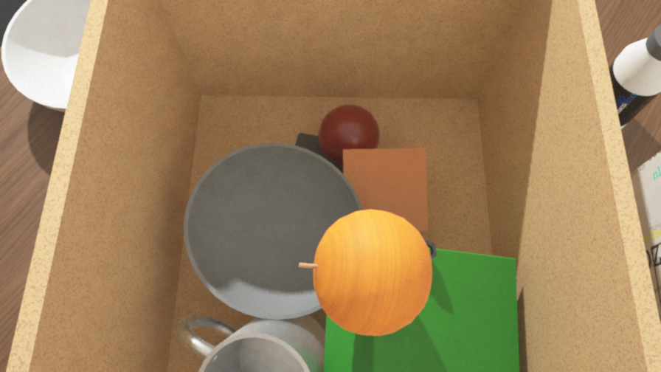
Let me check the distance from the surface at (x=306, y=300) to the surface at (x=210, y=233). Use mm. A rough figure will do. -> 93 mm
How far from the surface at (x=589, y=240) is the surface at (x=367, y=137) (mm)? A rough figure will do. -> 219 mm
How much distance lies between the ball near (x=347, y=131) and the tile near (x=390, y=181), point to point (mm)? A rough figure will do. -> 57 mm
